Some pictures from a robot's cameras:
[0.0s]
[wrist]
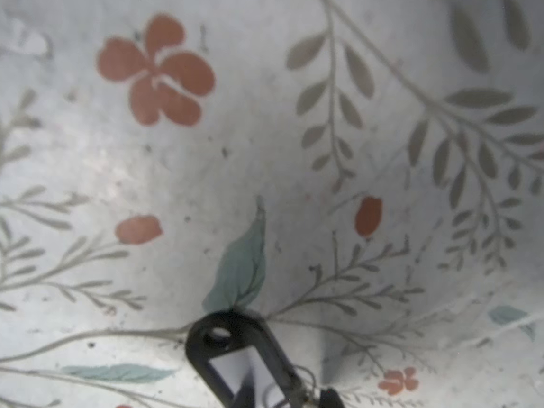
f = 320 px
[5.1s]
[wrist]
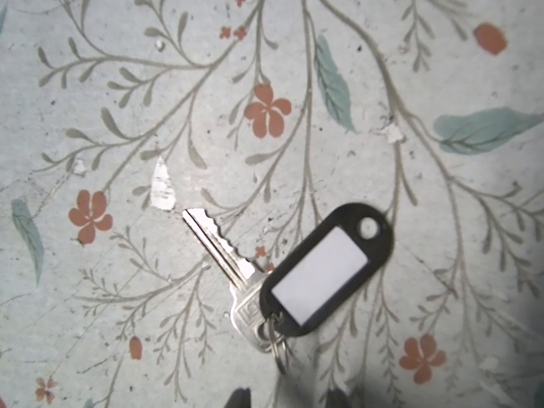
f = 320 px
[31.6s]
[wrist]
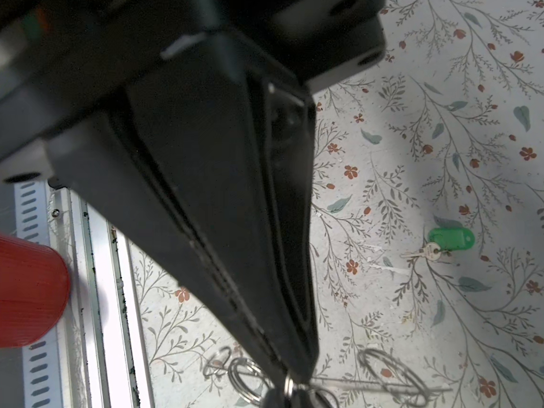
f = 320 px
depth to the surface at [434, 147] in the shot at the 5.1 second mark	94 millimetres
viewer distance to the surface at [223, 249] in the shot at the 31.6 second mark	69 millimetres
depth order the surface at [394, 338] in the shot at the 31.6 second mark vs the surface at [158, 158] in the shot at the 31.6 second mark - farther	the surface at [394, 338] in the shot at the 31.6 second mark
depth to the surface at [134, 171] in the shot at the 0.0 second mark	62 millimetres
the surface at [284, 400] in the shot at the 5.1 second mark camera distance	106 millimetres
